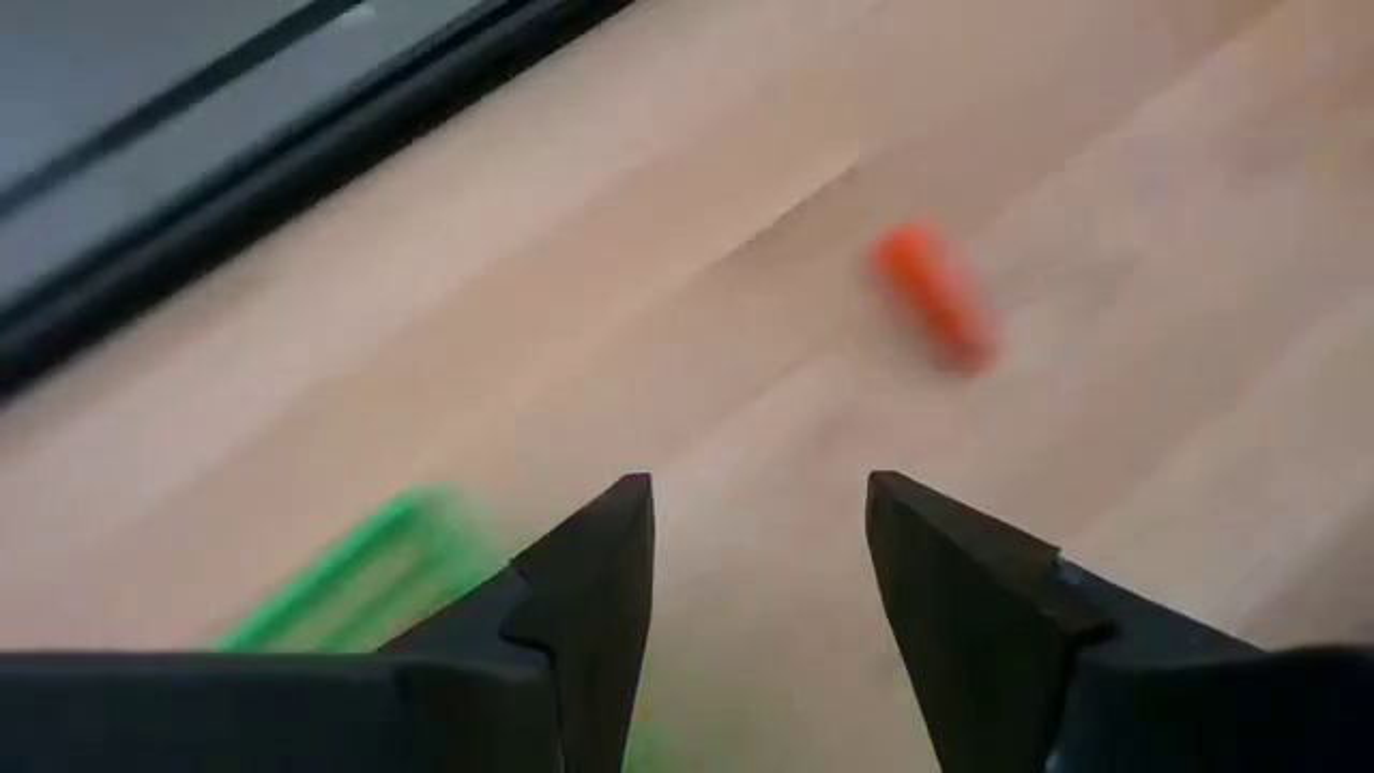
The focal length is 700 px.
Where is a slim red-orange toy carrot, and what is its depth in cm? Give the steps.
Location: (924, 278)
Edges: (891, 228), (980, 365)
Span in the image = sqrt((980 - 891)**2 + (365 - 228)**2) = 163 px
Physical span ~ 5.5 cm
Distance from the camera = focal length * physical span / span in the image = 700 * 5.5 / 163 = 23.6 cm
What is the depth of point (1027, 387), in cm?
21.8
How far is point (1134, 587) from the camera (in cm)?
20.0
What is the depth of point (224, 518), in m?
0.231
